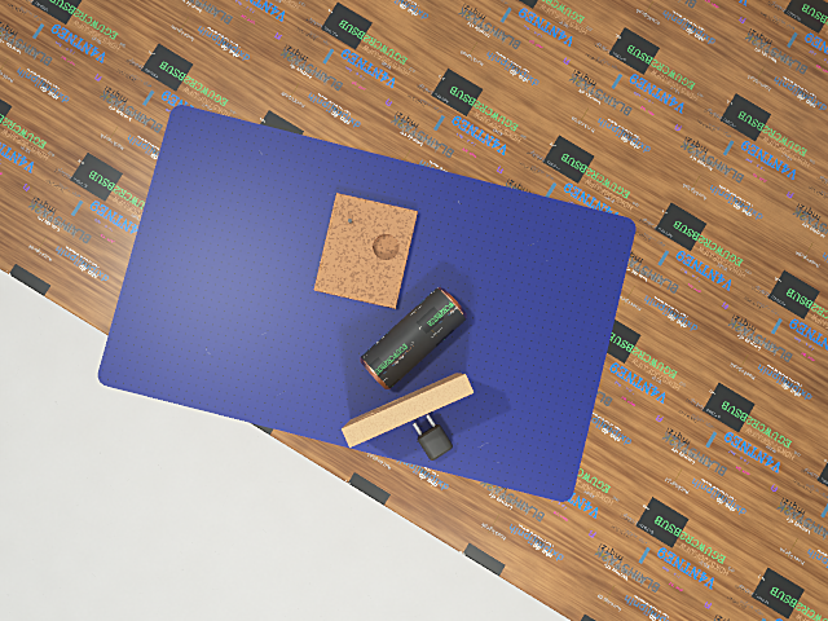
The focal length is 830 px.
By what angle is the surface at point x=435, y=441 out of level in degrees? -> 1
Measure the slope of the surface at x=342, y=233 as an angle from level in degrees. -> 0
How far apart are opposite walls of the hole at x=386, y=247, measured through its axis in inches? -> 1.3
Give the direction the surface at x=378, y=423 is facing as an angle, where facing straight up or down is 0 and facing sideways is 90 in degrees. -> 0
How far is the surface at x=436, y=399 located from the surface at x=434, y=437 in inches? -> 5.1
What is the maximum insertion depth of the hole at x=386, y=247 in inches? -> 0.5
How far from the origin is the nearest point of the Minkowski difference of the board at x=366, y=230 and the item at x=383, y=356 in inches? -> 0.7
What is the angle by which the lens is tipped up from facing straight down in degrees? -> 4
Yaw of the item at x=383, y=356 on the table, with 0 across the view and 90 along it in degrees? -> 42
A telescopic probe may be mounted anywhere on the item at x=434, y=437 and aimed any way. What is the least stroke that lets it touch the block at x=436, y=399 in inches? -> 0.4
